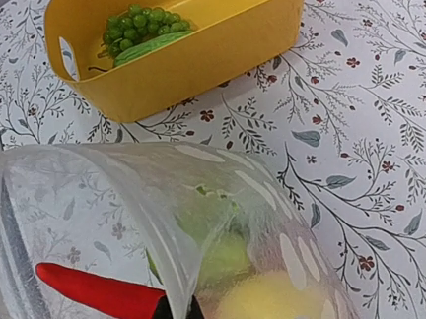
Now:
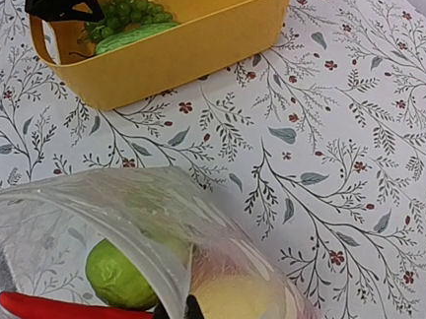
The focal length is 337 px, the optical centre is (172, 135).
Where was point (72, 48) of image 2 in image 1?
[91, 63]
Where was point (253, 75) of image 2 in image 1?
[274, 78]
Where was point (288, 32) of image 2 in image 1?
[307, 32]
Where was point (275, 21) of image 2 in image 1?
[292, 21]
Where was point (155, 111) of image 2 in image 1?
[176, 121]
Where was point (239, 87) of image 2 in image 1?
[260, 91]
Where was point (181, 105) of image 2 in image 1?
[203, 114]
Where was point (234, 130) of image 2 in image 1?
[257, 136]
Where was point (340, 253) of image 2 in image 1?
[370, 258]
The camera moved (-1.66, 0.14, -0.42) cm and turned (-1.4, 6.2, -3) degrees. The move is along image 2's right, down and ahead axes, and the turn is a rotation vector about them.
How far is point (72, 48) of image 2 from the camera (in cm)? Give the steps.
Same point in image 1: (91, 63)
Lens distortion: too large to triangulate
Depth by eye ≈ 44.4 cm
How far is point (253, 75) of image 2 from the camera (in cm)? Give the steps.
Same point in image 1: (274, 78)
Lens distortion: too large to triangulate
Depth by eye ≈ 41.0 cm
